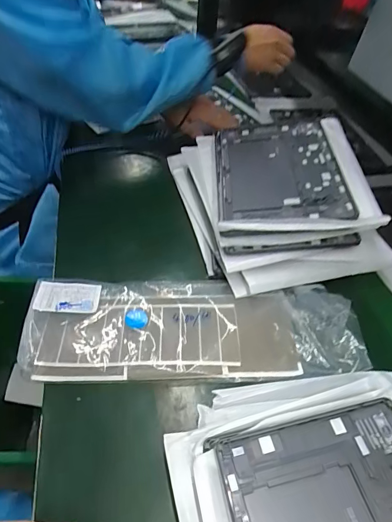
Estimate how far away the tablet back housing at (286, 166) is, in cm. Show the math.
Endpoints: (218, 213), (358, 213)
Physical size: about 20.7 cm
Size in the image = 358 - 218 = 140 px
Focal length: about 370 px
Depth = focal length * physical size / size in the image = 370 * 20.7 / 140 = 54.7 cm
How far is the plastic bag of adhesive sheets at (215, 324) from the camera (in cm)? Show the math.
Endpoints: (20, 333), (362, 333)
Physical size: about 39.2 cm
Size in the image = 362 - 20 = 342 px
Depth = focal length * physical size / size in the image = 370 * 39.2 / 342 = 42.4 cm
